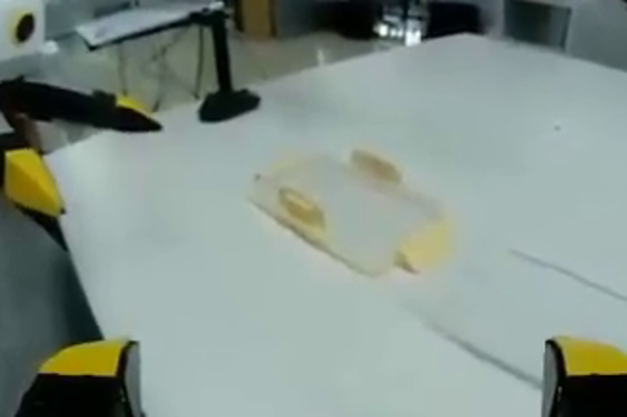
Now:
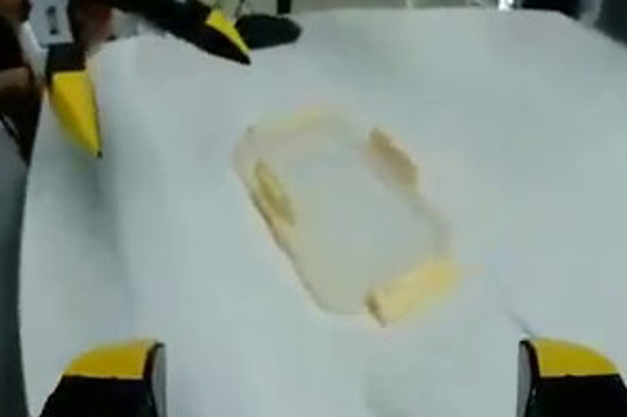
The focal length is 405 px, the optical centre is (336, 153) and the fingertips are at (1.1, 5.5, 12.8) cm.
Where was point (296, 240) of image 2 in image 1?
[328, 237]
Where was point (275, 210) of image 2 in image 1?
[305, 221]
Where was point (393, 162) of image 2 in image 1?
[377, 169]
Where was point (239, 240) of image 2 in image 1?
[281, 249]
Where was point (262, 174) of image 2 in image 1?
[288, 197]
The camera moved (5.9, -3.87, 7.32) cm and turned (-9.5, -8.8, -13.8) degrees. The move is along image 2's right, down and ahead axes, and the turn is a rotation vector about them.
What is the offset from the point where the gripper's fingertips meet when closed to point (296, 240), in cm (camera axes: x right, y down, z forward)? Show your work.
Match in image 1: (328, 237)
Lens distortion: small
With the camera's turn undone = (328, 237) rotated by (9.5, 8.8, 13.8) degrees = (378, 173)
Shift in x = 378 − 296 = 82 px
Pixels from centre = 378 − 336 = 42 px
Depth = (focal length × move right − pixels from centre × move ahead) ÷ shift = (405 × 5.9 − 42 × 7.32) ÷ 82 = (2389.5 − 307.44) ÷ 82 = 2082.06 ÷ 82 = 25.4 cm
Right of the camera ≈ -2.6 cm
Down from the camera ≈ 5.6 cm
From the fingertips = (right, down, depth) − fingertips = (-2.6, 5.6, 25.4) − (1.1, 5.5, 12.8) = (-3.7, 0.1, 12.6) cm
Between the fingers? no
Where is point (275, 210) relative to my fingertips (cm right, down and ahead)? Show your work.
Match in image 1: (305, 221)
Lens distortion: small
With the camera's turn undone = (305, 221) rotated by (9.5, 8.8, 13.8) degrees = (360, 152)
Shift in x = 360 − 275 = 85 px
Pixels from centre = 360 − 336 = 24 px
Depth = (focal length × move right − pixels from centre × move ahead) ÷ shift = (405 × 5.9 − 24 × 7.32) ÷ 85 = (2389.5 − 175.68) ÷ 85 = 2213.82 ÷ 85 = 26.0 cm
Right of the camera = (x − centre x) × depth ÷ focal length = (275 − 336) × 26.0 ÷ 405 = -3.9 cm
Down from the camera = (y − centre y) × depth ÷ focal length = (210 − 153) × 26.0 ÷ 405 = 3.7 cm
From the fingertips = (right, down, depth) − fingertips = (-3.9, 3.7, 26.0) − (1.1, 5.5, 12.8) = (-5.0, -1.8, 13.2) cm
Between the fingers? no
